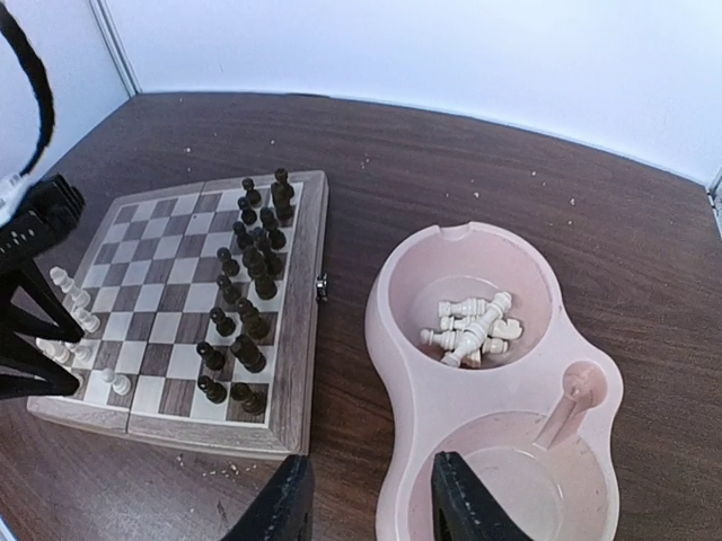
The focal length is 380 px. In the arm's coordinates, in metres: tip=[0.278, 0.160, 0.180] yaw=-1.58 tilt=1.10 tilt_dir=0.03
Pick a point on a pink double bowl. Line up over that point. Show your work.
Pink double bowl: at (406, 372)
Spot straight below the gripper: (391, 503)
Gap right in the picture ≈ 0.012 m
Gap up in the picture ≈ 0.081 m
Picture right, in the arm's axes = (cos(yaw), sin(yaw)) = (cos(-1.58), sin(-1.58)) = (-0.009, -1.000)
Picture up, in the arm's axes = (-sin(yaw), cos(yaw)) = (1.000, -0.009)
Move = gap right × picture right + gap up × picture up = 0.012 × (-0.009, -1.000) + 0.081 × (1.000, -0.009) = (0.081, -0.013) m
Goal = tip + move = (0.278, 0.160) + (0.081, -0.013) = (0.359, 0.147) m
Distance to move = √(0.081² + (-0.013)²) = 0.082 m
Lined up to begin with (within 0.02 m)? 0.082 ≥ 0.02, so no
